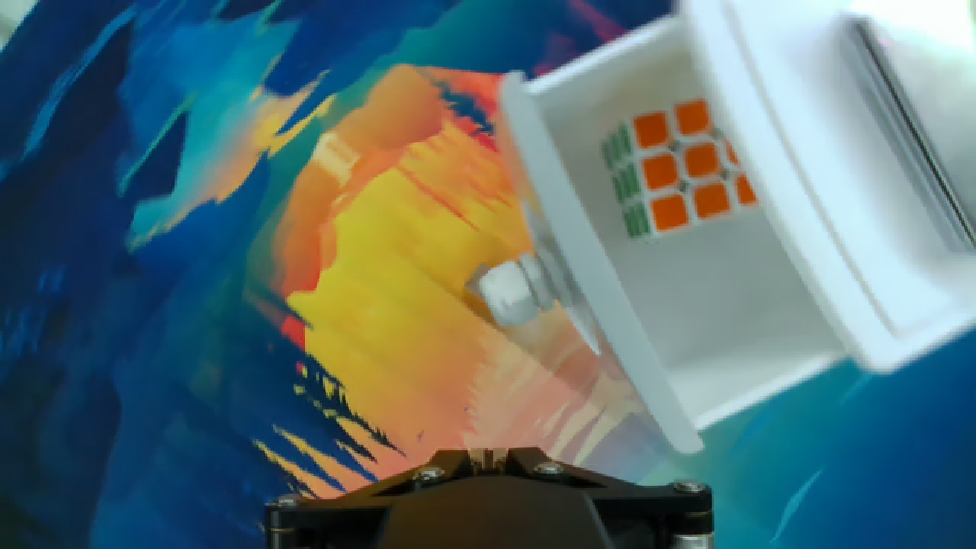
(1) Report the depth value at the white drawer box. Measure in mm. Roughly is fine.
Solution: Approximately 299 mm.
